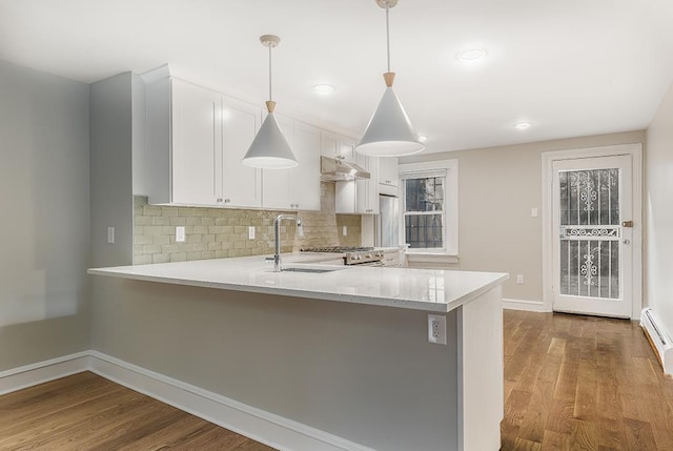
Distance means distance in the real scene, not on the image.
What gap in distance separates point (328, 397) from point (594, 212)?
4572 millimetres

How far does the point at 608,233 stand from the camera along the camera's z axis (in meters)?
5.07

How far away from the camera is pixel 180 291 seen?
8.84 ft

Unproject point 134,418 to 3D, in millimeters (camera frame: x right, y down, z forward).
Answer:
(-1193, 1140, 2484)

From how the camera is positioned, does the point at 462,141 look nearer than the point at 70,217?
No

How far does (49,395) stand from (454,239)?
496 centimetres

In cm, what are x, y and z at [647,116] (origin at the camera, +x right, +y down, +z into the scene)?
(314, -111, 426)

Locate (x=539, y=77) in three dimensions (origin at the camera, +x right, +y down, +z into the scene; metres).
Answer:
(1.52, -1.11, 3.15)

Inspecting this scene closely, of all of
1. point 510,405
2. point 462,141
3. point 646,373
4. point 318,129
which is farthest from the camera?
point 462,141

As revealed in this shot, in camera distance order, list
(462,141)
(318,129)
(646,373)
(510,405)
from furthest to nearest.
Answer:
(462,141) → (318,129) → (646,373) → (510,405)

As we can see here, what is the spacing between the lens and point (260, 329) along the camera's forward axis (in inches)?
90.6

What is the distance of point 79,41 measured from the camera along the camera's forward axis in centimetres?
257

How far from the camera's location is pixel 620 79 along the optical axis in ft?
10.5

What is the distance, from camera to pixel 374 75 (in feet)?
10.2

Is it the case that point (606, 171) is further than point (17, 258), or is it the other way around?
point (606, 171)

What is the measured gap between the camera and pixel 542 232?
545 centimetres

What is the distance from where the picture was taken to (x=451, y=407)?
1704 mm

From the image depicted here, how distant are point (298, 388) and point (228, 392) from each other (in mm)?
529

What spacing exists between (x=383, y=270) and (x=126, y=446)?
166cm

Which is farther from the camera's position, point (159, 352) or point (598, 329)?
point (598, 329)

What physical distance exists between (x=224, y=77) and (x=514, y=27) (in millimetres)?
1984

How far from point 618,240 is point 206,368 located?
192 inches

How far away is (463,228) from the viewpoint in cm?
602
